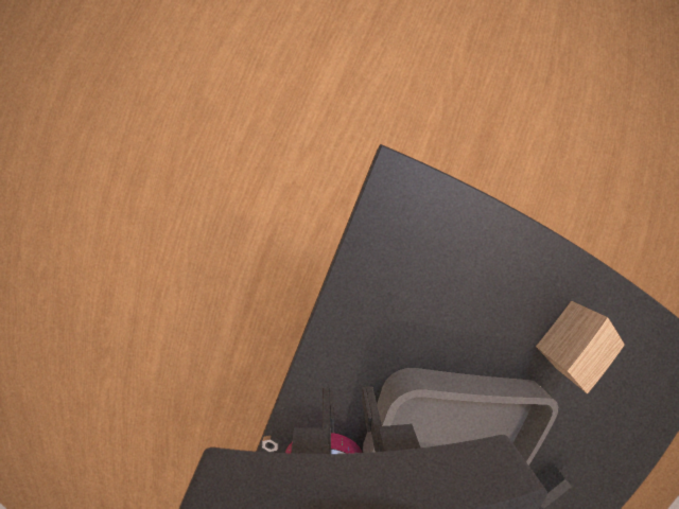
how much do we translate the arm in the plane at right angles to the fingers to target the block @ x=553, y=485
Answer: 28.5cm to the right and 25.6cm down.
Determine whether the nut @ x=268, y=445 is within 14cm of the end-effector fingertips.
Answer: No.
In the image, to point at the tray @ x=466, y=415, up or down for the end effector?
Answer: Down.
Could you tell me the side and height adjustment to line the gripper up with the point at x=516, y=293?
Answer: 17.0cm to the right and 1.3cm up.
According to the camera on the gripper, do we move up or down to point at the point at x=474, y=192?
Answer: Up.
How far do the fingertips need to slide left or right to match up with the tray @ x=466, y=415?
Answer: 13.3cm to the right.
Estimate the left/right move needed to align the gripper with the block @ x=581, y=345.
Answer: 22.0cm to the right.
